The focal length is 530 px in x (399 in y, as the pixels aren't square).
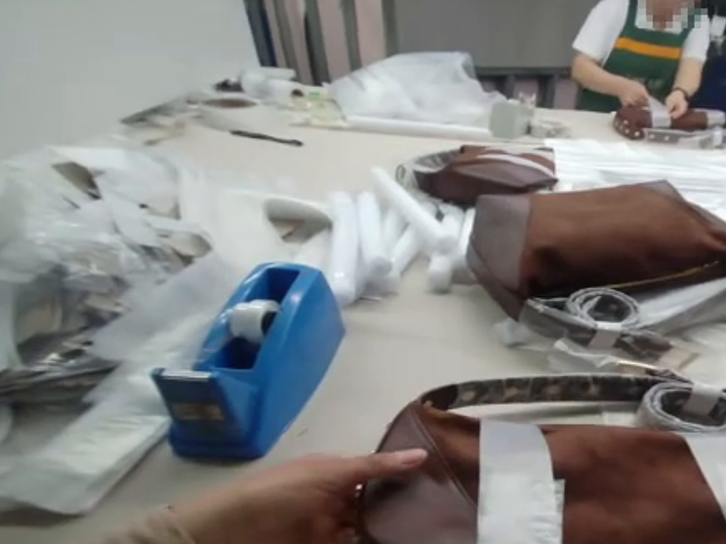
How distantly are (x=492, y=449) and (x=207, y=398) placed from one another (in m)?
0.199

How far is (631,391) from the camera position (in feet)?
1.393

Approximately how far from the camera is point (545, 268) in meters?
0.523

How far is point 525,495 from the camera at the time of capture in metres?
0.273

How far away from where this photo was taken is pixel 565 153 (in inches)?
50.28

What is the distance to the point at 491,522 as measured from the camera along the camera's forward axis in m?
0.257

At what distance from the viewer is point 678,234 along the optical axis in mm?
560

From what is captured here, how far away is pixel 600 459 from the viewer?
302 mm

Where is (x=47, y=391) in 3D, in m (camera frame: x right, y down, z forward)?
(-0.238, 0.131, 0.500)

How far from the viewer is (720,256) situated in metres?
0.555

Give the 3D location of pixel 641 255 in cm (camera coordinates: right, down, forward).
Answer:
(29.3, -3.3, 54.0)

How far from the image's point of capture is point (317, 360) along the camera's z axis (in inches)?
20.64

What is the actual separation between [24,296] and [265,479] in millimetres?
354

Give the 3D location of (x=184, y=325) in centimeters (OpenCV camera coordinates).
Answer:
(-15.3, 6.9, 55.6)
